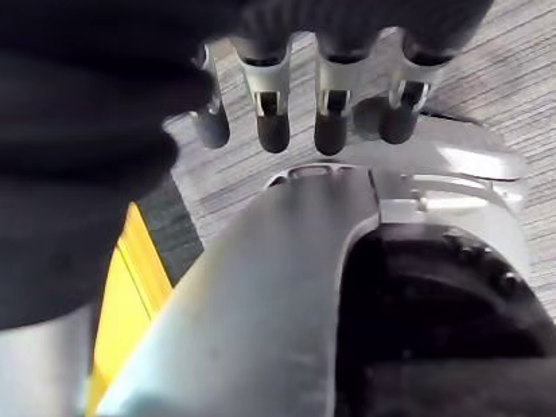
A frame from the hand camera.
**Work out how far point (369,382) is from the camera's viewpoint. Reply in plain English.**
Point (369,382) appears at a camera distance of 2.8 inches.

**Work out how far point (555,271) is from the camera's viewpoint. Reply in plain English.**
Point (555,271) appears at a camera distance of 20.9 inches.

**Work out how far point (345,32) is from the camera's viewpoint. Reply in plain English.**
Point (345,32) appears at a camera distance of 3.6 inches.

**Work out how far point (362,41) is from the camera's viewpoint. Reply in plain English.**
Point (362,41) appears at a camera distance of 3.8 inches.

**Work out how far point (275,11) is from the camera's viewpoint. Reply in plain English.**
Point (275,11) appears at a camera distance of 3.2 inches.

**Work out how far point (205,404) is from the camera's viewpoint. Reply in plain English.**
Point (205,404) appears at a camera distance of 2.9 inches.

